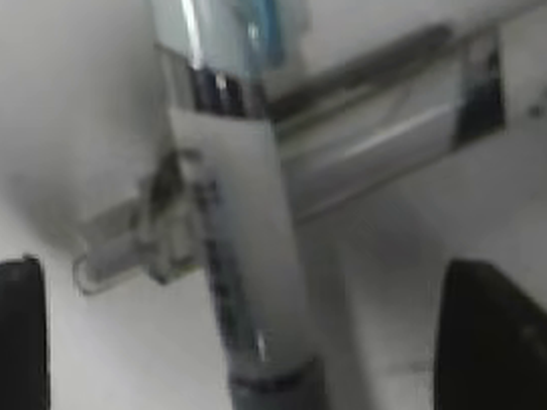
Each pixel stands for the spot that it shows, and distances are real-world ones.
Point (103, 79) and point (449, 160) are 47 millimetres apart.
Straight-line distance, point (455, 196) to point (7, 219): 62 millimetres.
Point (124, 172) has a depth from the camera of 136 millimetres.
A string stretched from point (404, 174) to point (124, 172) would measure 38 millimetres.
